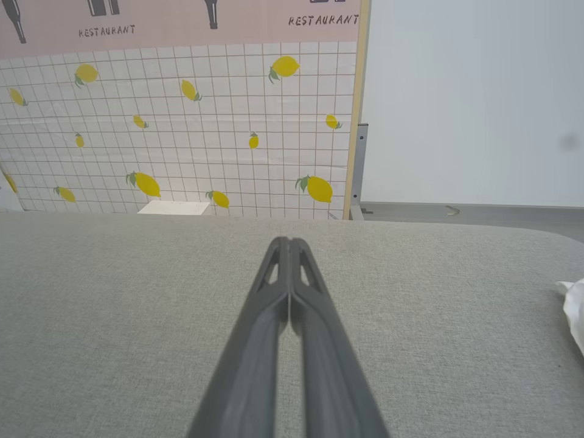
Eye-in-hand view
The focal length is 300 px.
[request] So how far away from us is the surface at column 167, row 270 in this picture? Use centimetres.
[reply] Maybe 35 centimetres.
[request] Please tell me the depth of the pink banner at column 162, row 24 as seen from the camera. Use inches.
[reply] Looks like 31 inches.
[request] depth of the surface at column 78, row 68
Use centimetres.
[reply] About 85 centimetres from the camera.
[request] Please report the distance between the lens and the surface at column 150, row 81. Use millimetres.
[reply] Maybe 850 millimetres.
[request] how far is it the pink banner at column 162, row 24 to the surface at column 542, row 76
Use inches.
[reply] It comes to 44 inches.
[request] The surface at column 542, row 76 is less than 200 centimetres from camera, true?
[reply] yep
